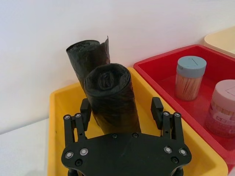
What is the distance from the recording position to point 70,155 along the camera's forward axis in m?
0.101

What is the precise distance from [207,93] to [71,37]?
31.3 centimetres

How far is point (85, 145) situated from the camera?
10.8 cm

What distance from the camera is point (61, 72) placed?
0.954 ft

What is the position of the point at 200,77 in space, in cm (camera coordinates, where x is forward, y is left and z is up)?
(27.0, -15.7, 2.0)

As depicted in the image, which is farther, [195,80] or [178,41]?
[178,41]

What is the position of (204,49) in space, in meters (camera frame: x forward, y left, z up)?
(0.331, -0.201, 0.090)

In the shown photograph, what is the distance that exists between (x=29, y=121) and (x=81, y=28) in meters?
0.225

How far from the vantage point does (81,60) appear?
197mm

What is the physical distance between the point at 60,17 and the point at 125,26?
128mm

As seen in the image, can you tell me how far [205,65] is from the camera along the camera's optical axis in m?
0.257

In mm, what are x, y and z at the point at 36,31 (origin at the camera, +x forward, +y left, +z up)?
(239, 135, 95)

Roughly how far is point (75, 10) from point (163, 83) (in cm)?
25.8

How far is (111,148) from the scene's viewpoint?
0.104 m

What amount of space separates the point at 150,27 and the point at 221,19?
0.227m

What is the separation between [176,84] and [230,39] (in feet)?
0.962

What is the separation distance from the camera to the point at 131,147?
0.103m

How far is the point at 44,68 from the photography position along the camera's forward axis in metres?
0.273

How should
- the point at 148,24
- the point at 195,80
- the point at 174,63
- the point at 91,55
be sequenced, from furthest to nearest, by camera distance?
the point at 174,63 → the point at 148,24 → the point at 195,80 → the point at 91,55

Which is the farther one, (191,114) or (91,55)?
(191,114)

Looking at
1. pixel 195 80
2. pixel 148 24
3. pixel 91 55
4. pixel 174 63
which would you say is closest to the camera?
pixel 91 55

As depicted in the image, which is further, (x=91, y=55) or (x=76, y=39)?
(x=76, y=39)

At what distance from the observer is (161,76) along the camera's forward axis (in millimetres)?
374
